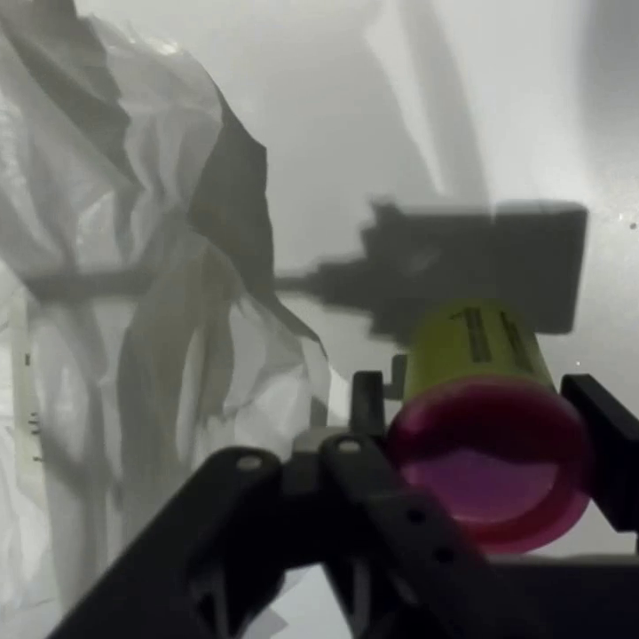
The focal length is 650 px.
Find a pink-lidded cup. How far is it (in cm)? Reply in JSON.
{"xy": [493, 445], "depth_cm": 13.8}
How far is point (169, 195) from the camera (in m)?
0.201
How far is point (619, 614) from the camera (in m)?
0.086
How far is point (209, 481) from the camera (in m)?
0.112
